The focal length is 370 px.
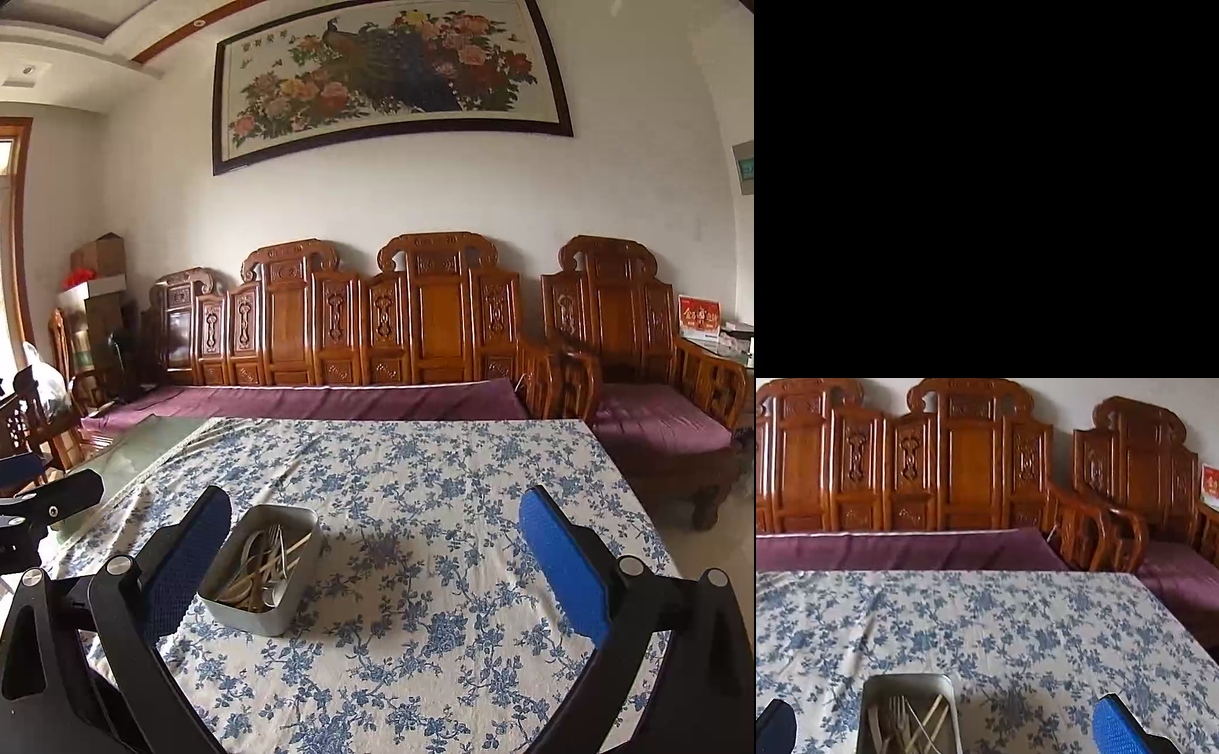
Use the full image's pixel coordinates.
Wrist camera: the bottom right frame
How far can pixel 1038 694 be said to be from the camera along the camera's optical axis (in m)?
0.546

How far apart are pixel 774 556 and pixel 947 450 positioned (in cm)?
78.9

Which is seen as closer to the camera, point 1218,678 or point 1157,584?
point 1218,678

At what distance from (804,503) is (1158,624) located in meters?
1.362

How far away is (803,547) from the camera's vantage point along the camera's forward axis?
125.3 centimetres

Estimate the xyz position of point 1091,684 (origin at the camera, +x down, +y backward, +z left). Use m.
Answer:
(0.192, -0.579, -0.177)

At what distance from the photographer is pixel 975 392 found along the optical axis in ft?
4.627

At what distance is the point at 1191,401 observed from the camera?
5.126 feet

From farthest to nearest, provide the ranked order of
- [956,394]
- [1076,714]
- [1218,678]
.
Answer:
[956,394] > [1218,678] > [1076,714]

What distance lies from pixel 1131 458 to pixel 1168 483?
9.20 inches

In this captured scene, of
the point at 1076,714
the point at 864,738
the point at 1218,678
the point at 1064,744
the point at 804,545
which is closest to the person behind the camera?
the point at 864,738

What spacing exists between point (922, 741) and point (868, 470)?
1.226 meters

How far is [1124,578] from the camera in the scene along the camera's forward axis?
0.970 m

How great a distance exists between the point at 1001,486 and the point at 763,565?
3.193 ft

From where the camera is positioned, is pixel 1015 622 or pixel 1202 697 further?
pixel 1015 622

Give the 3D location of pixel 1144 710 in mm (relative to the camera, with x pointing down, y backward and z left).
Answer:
(224, -525, -258)

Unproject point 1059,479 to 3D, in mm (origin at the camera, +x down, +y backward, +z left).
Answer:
(-386, -1610, -327)

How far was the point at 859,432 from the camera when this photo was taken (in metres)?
1.380

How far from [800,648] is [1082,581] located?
67.3 centimetres

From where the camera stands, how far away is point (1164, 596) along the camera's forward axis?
1.115 m

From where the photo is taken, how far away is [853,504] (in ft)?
4.697

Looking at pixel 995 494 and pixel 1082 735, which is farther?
pixel 995 494

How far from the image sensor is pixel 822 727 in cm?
43.4
